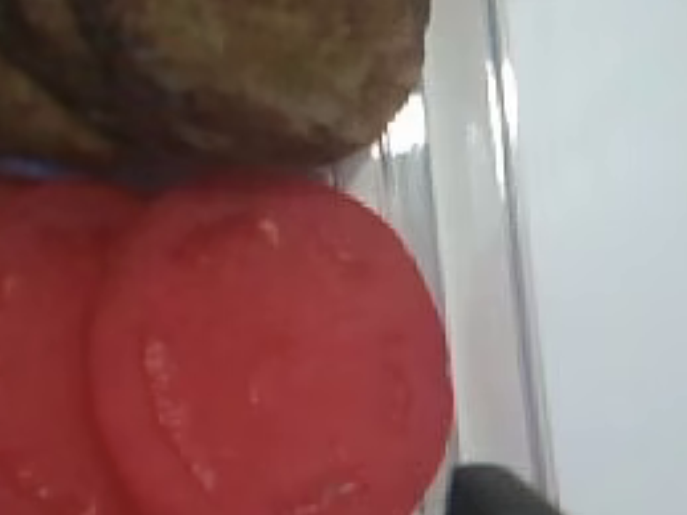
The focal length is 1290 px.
The camera is separated from the spot at pixel (478, 226) by twenty-nine centimetres.
The z-distance from the camera to the spot at pixel (428, 394) is twenty-seven centimetres.
Of the spot at pixel (659, 224) and the spot at pixel (91, 418), the more remote from the camera is the spot at pixel (659, 224).
The distance from the camera to the spot at pixel (229, 123) is twenty-three centimetres.
The camera sees the spot at pixel (529, 33) at a depth of thirty centimetres.
